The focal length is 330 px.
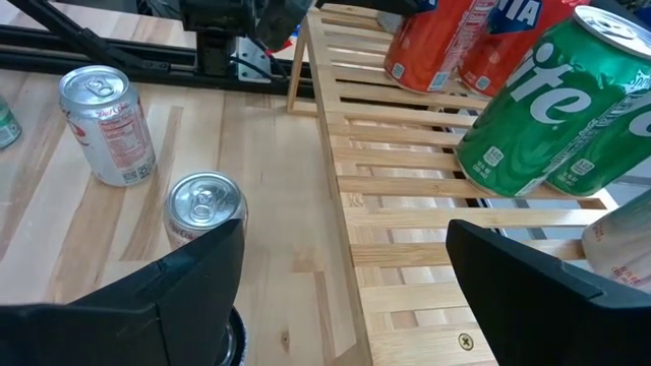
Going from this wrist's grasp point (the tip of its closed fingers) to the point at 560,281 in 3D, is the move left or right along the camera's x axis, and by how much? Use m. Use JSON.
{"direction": "right", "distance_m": 0.037}

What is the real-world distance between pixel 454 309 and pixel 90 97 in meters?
0.33

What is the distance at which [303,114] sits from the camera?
51.8 cm

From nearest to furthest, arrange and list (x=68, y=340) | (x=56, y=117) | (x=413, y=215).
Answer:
1. (x=68, y=340)
2. (x=413, y=215)
3. (x=56, y=117)

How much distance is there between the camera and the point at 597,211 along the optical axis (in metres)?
0.27

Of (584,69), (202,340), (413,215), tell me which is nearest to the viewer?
(202,340)

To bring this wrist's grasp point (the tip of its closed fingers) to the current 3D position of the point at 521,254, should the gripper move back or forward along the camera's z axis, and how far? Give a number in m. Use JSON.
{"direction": "back", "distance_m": 0.031}

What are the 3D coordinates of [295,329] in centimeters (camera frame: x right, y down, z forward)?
(-2.7, 14.7, 32.3)

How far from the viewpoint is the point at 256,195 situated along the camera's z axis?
408 millimetres

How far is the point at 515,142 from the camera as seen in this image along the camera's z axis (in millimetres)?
214

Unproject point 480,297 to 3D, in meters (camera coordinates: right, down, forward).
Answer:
(0.043, 0.032, 0.089)

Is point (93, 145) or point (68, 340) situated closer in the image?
point (68, 340)

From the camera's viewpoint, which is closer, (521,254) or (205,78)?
(521,254)

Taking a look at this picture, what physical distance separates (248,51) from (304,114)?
0.462 ft

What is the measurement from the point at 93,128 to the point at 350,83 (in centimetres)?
23.7

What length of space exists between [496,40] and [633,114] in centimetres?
13.1

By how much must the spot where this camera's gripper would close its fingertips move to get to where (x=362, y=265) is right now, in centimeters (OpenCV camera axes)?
(1.3, 3.2, 8.7)

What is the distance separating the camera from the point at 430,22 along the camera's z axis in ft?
0.88

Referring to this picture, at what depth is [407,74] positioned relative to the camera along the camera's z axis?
1.006ft

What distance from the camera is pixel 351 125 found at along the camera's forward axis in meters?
0.27

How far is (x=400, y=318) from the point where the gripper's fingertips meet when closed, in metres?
0.10

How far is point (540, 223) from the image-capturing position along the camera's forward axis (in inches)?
9.80

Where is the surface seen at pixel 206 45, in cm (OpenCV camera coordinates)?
(-16.3, -18.9, 46.1)

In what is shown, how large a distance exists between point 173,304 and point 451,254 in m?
0.08

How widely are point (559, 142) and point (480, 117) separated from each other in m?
0.06

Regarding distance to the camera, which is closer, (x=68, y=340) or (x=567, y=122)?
(x=68, y=340)

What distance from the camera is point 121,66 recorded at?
18.04 inches
